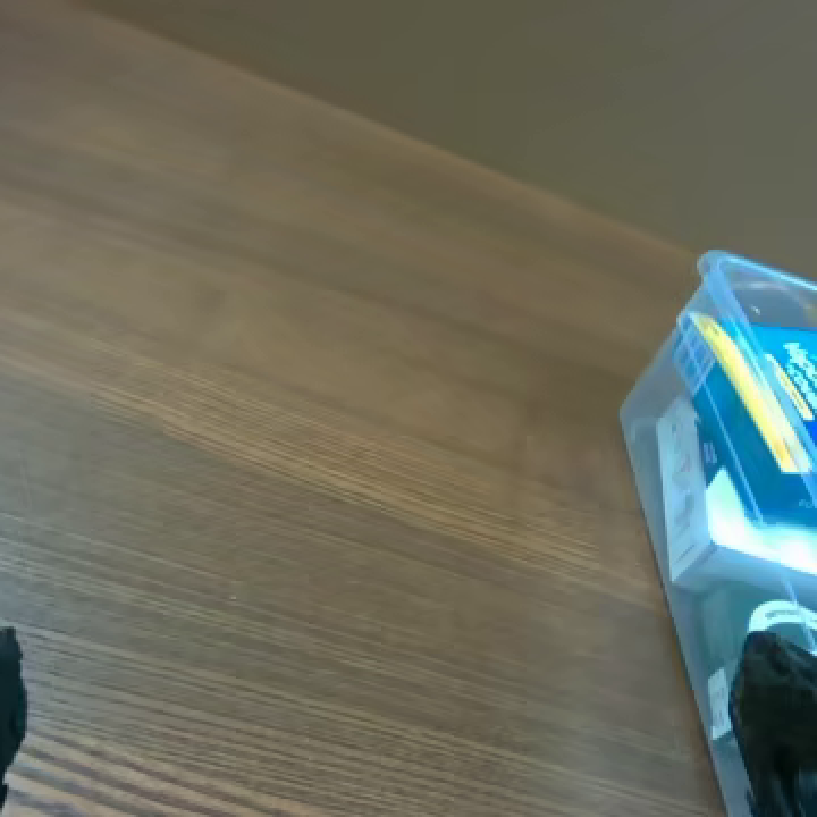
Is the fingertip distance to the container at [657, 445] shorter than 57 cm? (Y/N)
Y

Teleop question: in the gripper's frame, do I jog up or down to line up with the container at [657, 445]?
down

